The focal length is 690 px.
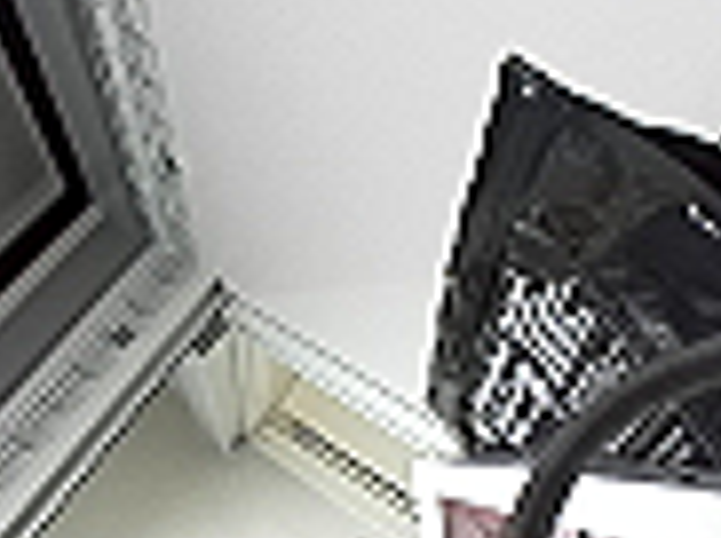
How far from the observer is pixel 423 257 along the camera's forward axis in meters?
1.096

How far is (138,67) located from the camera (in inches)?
45.14

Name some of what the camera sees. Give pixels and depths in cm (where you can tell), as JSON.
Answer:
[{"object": "white ceiling", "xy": [344, 98], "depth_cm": 93.1}, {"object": "dark loop handle", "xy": [701, 367]}]

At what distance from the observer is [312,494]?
2691 millimetres

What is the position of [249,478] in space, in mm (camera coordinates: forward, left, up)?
(2706, 433, -827)

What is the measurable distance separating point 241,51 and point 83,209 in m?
0.908

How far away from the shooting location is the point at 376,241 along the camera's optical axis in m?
1.142

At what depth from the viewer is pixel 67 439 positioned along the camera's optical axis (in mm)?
1437

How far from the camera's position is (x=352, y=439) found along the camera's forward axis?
2700 mm

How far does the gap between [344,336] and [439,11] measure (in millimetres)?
871

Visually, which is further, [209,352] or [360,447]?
[360,447]

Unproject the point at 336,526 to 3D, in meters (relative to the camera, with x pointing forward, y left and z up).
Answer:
(2.640, 0.090, -0.997)

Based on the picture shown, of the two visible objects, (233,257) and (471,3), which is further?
(233,257)

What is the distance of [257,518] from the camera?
8.660ft

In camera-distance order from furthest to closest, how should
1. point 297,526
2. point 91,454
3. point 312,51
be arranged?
point 297,526
point 91,454
point 312,51

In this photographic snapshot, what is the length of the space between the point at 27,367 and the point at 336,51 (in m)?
1.035

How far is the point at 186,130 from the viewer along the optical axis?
1.230m

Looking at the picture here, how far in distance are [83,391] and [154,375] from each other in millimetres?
151
